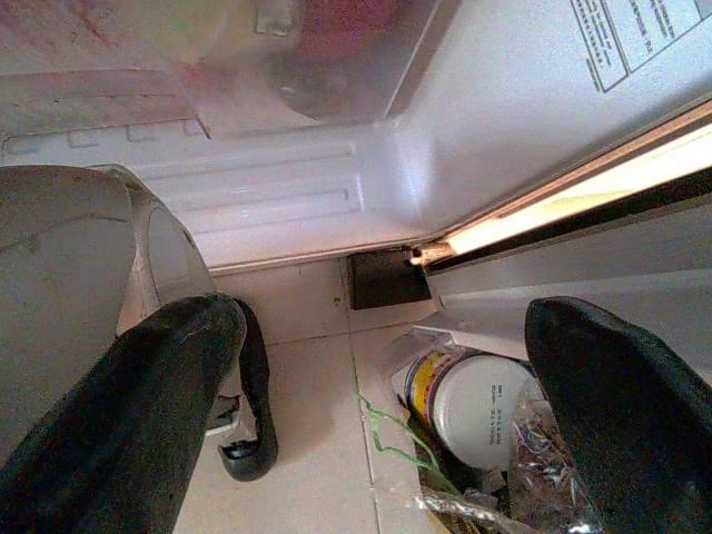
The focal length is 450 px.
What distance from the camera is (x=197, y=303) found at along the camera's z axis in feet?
0.291

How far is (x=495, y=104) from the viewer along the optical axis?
0.947 feet

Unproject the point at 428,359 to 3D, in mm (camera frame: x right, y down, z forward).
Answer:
(74, 100, 455)

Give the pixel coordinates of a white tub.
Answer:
(474, 405)

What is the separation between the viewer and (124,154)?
43.2cm

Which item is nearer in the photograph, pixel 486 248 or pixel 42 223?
pixel 42 223

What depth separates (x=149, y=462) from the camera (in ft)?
0.208

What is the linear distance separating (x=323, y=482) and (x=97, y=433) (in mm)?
595

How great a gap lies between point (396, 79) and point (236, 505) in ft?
1.783

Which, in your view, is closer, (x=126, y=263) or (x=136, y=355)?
(x=136, y=355)

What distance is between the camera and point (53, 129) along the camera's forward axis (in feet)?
1.370

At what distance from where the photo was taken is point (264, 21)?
27.6cm

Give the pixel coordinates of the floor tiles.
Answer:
(310, 445)

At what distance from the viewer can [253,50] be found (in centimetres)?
31.1

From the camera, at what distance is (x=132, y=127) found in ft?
1.415

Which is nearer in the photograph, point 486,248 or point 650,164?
point 650,164

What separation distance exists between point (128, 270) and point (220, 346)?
6.9cm

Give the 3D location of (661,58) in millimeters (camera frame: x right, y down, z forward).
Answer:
(110, -73, 161)

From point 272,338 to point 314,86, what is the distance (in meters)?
0.340
